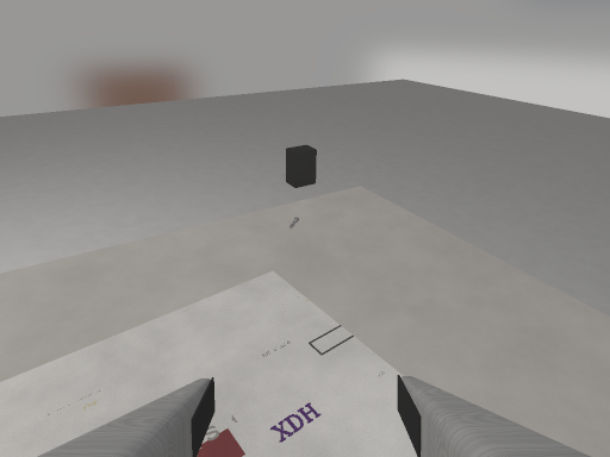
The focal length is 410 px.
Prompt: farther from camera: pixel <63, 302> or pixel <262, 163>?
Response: pixel <262, 163>

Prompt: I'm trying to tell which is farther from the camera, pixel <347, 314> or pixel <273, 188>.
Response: pixel <273, 188>

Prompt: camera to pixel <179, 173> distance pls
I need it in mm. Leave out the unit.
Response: 2457

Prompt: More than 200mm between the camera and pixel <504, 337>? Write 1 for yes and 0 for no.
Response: 1

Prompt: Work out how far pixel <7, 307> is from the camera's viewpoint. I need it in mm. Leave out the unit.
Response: 287

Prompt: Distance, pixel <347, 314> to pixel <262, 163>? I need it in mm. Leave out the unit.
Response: 2409

